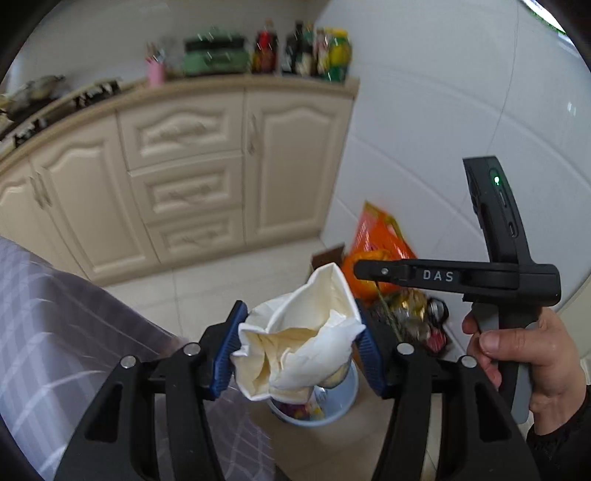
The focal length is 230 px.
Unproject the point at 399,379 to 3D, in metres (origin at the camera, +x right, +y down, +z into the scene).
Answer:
(0.034, 0.044, 0.062)

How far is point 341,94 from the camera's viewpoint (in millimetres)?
687

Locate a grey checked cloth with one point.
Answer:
[55,333]

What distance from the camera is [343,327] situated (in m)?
0.089

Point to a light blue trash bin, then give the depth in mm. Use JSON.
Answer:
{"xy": [344, 403], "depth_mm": 494}

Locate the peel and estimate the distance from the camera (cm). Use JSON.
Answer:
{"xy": [314, 414], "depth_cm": 58.0}

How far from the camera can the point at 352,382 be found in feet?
1.706

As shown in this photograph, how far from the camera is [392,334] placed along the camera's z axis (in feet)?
0.279

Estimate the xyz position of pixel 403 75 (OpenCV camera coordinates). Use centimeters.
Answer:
(32.7, -52.5, 49.0)

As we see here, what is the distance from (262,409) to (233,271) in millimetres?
616

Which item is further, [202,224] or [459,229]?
[202,224]

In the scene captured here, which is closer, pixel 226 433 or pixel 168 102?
pixel 226 433

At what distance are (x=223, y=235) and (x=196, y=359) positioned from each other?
916mm

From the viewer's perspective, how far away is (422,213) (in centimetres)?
61.8

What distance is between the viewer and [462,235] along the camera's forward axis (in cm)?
50.1

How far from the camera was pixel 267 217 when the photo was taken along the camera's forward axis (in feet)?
3.219

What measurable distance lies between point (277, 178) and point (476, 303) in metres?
0.823

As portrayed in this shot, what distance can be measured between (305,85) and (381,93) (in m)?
0.258

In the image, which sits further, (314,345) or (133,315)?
(133,315)

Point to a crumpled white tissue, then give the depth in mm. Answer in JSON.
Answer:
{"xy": [299, 344], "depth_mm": 87}

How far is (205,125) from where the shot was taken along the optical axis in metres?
0.596
